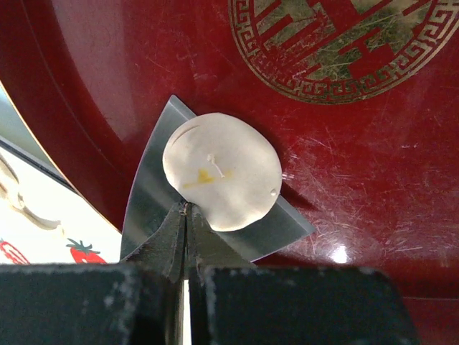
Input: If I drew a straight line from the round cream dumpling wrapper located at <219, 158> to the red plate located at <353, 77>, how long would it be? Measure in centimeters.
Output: 5.9 cm
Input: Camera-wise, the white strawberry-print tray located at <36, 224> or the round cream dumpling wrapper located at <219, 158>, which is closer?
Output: the round cream dumpling wrapper
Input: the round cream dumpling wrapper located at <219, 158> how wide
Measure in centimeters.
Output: 5.4 cm
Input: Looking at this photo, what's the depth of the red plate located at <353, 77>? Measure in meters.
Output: 0.107 m
